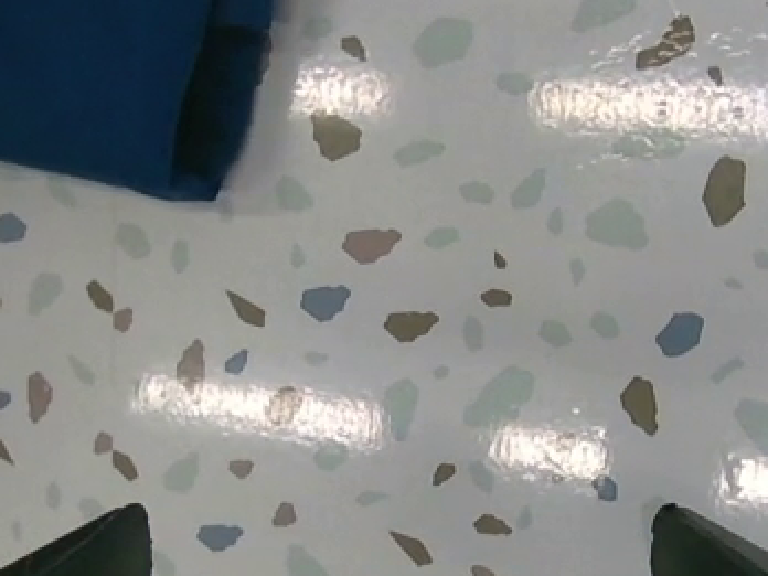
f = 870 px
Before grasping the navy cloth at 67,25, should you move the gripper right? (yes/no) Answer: No.
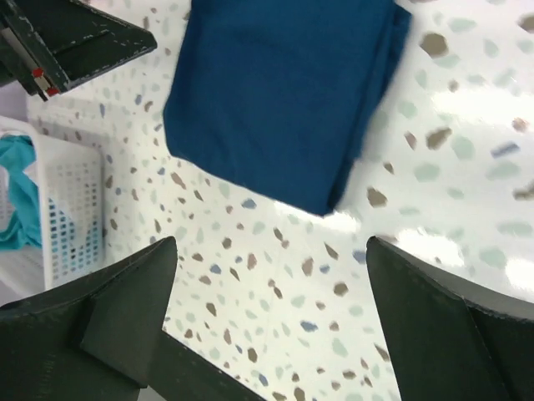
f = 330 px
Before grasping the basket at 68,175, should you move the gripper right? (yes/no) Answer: No.
